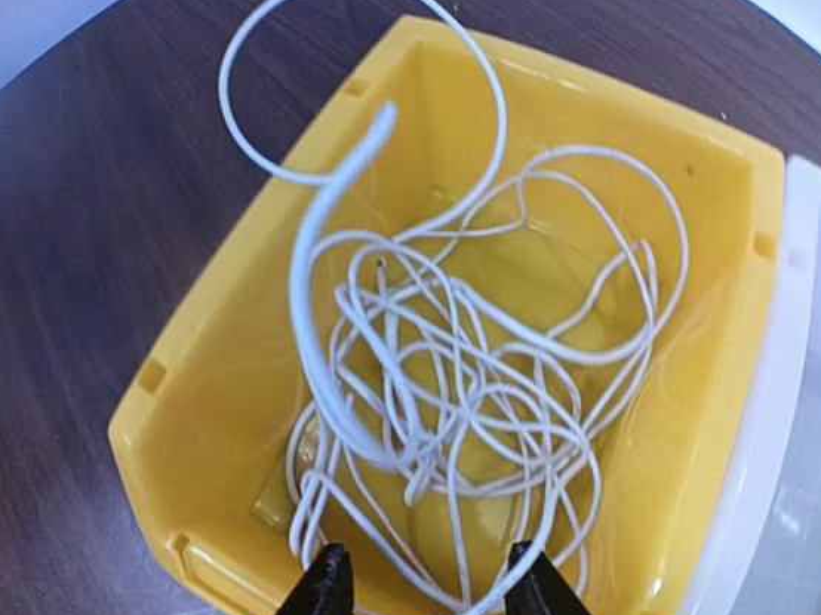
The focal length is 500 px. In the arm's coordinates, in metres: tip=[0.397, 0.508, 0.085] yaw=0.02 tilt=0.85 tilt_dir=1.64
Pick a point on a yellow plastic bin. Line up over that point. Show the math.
Yellow plastic bin: at (218, 391)
Spot straight below the gripper: (440, 550)
Error right in the picture ≈ -0.051 m
Error up in the picture ≈ 0.040 m
Picture right, in the arm's axes = (cos(yaw), sin(yaw)) = (cos(0.02), sin(0.02)) = (1.000, 0.020)
Picture up, in the arm's axes = (-sin(yaw), cos(yaw)) = (-0.020, 1.000)
Move = error right × picture right + error up × picture up = -0.051 × (1.000, 0.020) + 0.040 × (-0.020, 1.000) = (-0.052, 0.039) m
Target = tip + move = (0.397, 0.508) + (-0.052, 0.039) = (0.345, 0.547) m
Distance to move = √((-0.052)² + 0.039²) = 0.065 m
Already lined up (within 0.02 m)? 0.065 ≥ 0.02, so no
